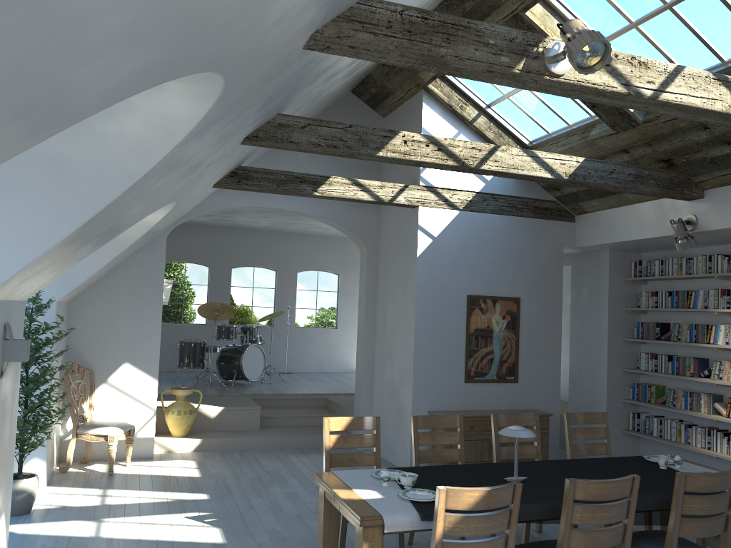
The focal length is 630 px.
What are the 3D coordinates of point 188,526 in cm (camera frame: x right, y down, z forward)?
(-146, 209, 522)

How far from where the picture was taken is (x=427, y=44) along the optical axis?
3.11 meters

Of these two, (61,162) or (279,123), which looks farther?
(279,123)

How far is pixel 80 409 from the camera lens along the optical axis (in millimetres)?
7251

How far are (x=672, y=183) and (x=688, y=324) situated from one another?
216 centimetres

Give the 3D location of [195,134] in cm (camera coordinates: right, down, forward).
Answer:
(-85, -70, 315)

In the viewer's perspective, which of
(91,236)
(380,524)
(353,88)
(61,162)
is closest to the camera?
(61,162)

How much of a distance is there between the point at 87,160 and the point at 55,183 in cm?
20

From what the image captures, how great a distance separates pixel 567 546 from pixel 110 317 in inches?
229

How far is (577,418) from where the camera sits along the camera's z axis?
5706mm

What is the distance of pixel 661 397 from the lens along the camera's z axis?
7960mm

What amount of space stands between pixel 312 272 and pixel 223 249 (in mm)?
1968

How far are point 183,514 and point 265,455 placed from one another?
2.37 m

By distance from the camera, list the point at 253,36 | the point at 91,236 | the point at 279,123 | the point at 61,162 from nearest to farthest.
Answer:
the point at 253,36
the point at 61,162
the point at 91,236
the point at 279,123

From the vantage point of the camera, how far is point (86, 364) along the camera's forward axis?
287 inches

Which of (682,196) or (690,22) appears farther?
(682,196)

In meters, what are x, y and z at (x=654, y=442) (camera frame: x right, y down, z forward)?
(3.70, 2.15, 8.10)

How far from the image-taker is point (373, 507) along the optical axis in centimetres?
354

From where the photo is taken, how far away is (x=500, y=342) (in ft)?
25.2

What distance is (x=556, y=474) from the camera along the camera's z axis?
4.46 m

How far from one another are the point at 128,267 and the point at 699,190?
20.6 feet

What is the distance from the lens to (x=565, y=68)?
3.36 meters
